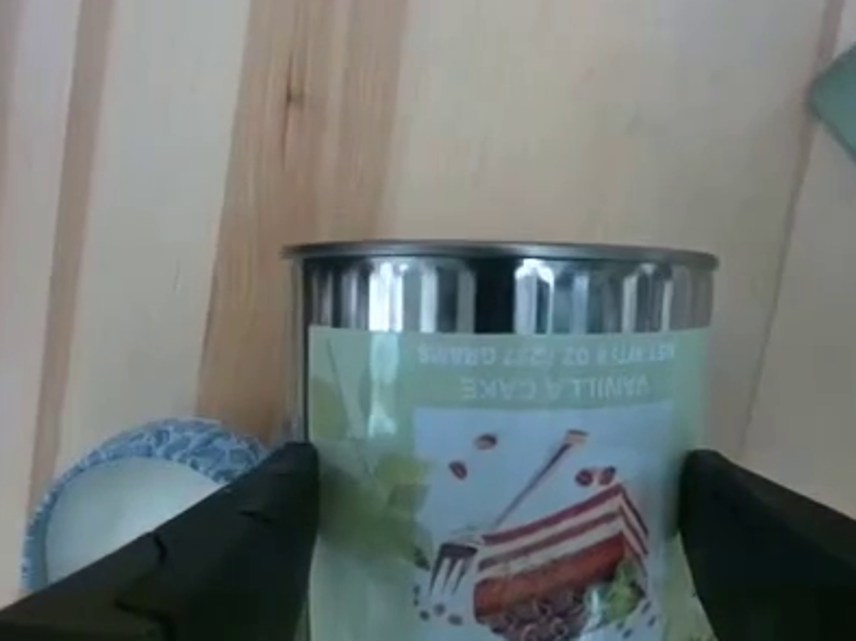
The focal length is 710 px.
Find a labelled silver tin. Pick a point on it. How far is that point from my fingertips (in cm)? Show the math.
Where the fingertips would meet: pixel (499, 476), depth ≈ 10.9 cm
Labelled silver tin: pixel (496, 505), depth ≈ 8.6 cm
Ahead = object depth - fingertip depth = 8.6 - 10.9 = -2.3 cm
Right of the fingertips ≈ -0.3 cm
Down from the fingertips ≈ 0.0 cm
Total distance = √(ahead² + right² + down²) = √((-2.3)² + (-0.3)² + 0.0²) = 2.3 cm
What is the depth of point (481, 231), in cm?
15.2
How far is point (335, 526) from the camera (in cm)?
9.4
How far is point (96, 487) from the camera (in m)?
0.138
